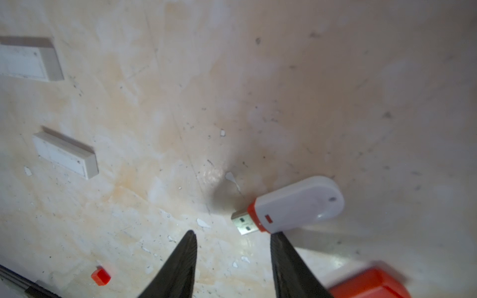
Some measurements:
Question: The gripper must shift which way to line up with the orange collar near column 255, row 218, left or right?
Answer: right

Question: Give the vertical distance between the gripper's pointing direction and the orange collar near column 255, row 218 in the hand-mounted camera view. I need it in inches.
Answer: 0.4 inches up

